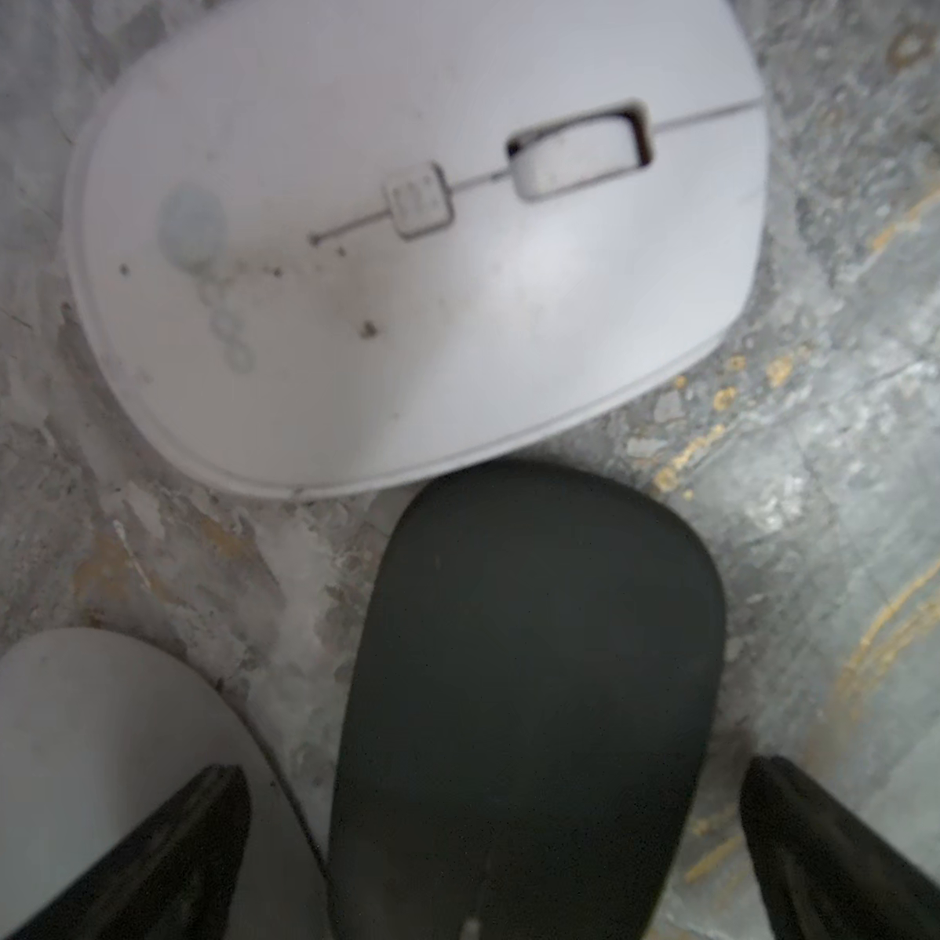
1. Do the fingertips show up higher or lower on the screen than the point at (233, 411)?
Lower.
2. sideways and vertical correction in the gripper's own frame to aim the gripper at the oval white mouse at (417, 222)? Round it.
Left 1 cm, then up 8 cm.
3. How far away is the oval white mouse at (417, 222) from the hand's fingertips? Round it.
9 cm.
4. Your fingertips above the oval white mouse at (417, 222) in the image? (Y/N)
N.
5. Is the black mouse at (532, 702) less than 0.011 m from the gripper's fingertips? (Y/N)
N.
